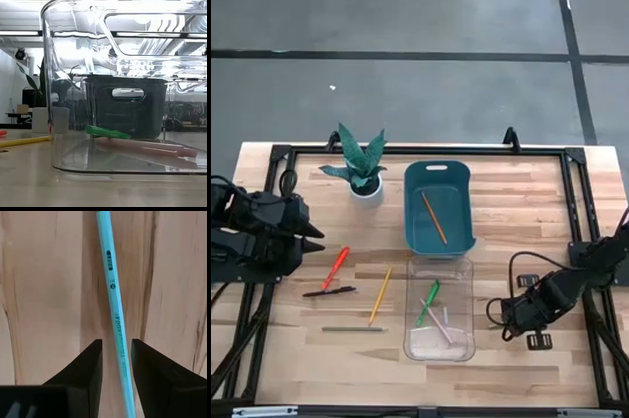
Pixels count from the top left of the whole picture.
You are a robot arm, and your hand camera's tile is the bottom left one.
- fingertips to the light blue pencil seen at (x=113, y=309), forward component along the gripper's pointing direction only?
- 0.015 meters
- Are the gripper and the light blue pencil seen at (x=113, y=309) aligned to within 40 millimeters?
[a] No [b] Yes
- [b] Yes
